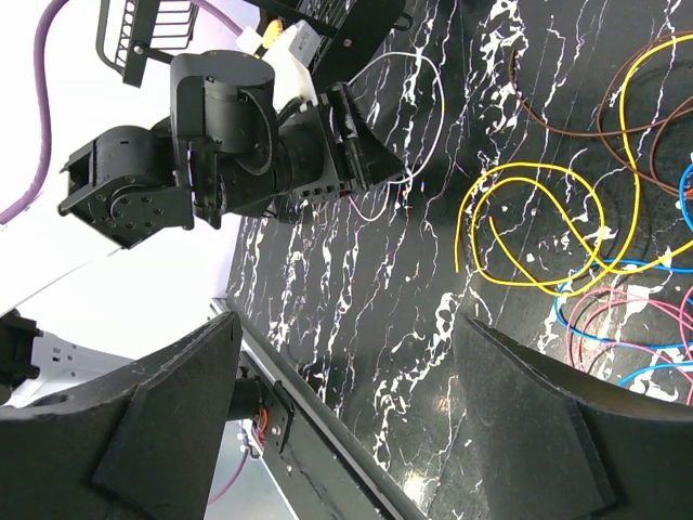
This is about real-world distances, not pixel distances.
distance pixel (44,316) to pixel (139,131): 61.8 cm
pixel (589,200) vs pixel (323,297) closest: Pixel (589,200)
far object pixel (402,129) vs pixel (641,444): Pixel (402,129)
